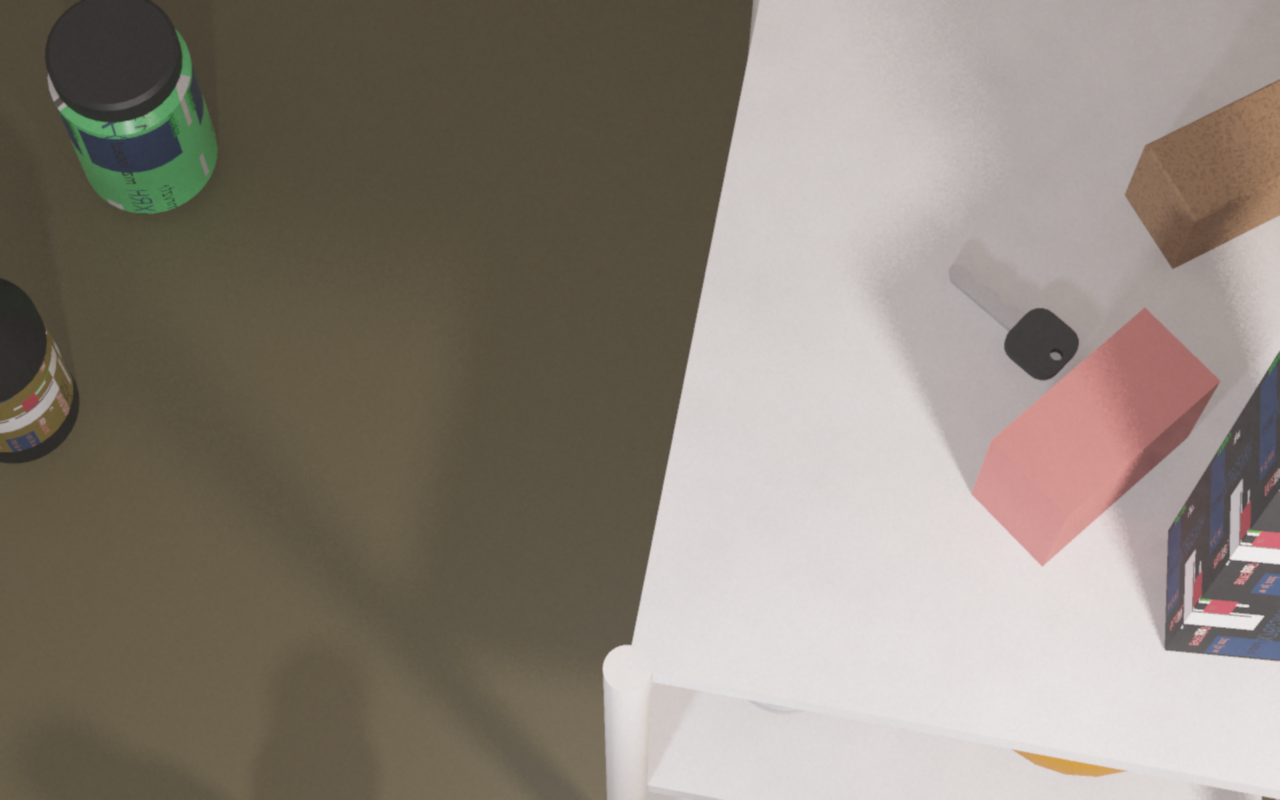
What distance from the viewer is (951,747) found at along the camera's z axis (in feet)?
3.103

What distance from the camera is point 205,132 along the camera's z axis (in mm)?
1169

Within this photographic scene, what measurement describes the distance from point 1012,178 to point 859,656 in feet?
0.545

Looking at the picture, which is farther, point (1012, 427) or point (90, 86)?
point (90, 86)

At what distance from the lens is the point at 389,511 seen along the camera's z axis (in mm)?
1147

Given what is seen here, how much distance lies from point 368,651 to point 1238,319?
436mm

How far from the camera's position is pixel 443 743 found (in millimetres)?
1111

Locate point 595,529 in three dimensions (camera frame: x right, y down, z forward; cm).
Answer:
(-1.9, 5.5, 114.4)

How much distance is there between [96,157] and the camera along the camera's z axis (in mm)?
1142

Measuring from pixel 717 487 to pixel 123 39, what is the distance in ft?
1.361

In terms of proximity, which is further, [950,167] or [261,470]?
[261,470]

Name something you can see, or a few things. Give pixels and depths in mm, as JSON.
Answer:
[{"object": "jar", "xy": [131, 103], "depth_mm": 1100}]

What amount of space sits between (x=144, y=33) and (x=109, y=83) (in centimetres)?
2.7

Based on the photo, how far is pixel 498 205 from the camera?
1.198 meters

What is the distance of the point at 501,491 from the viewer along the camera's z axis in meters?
1.150

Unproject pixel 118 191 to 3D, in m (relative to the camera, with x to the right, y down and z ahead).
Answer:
(-0.228, -0.091, 1.170)

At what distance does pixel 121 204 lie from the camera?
1184mm

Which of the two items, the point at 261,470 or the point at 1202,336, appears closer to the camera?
the point at 1202,336
